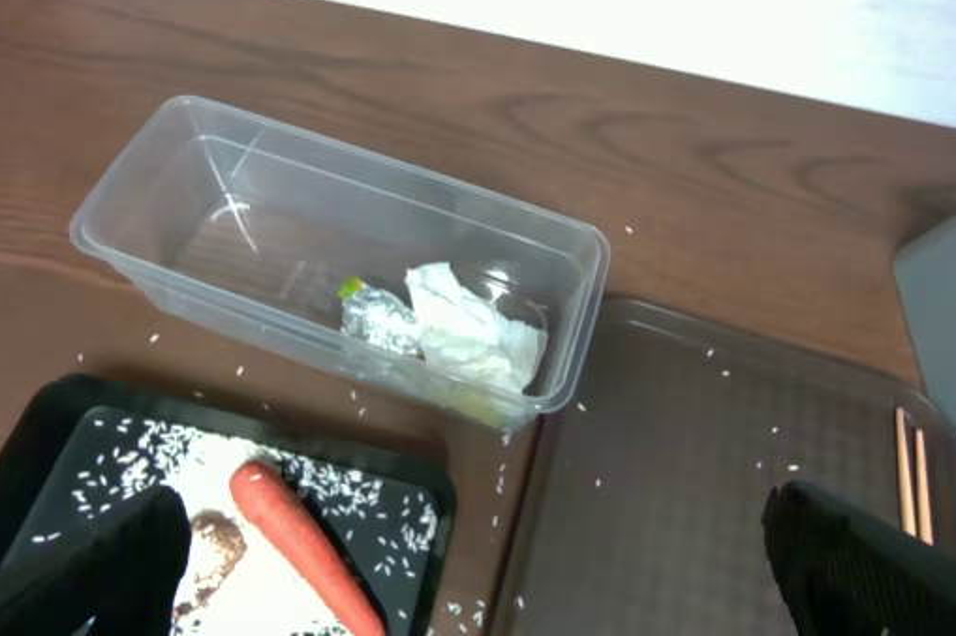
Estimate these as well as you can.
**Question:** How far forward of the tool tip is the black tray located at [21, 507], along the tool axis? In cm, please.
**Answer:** Looks like 20.6cm.

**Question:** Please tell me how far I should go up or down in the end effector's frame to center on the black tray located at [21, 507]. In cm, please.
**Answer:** The gripper's vertical error to the black tray located at [21, 507], expressed in its own frame, is 20.8cm down.

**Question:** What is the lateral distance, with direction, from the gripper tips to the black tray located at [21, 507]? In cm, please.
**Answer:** For the black tray located at [21, 507]: 28.3cm to the left.

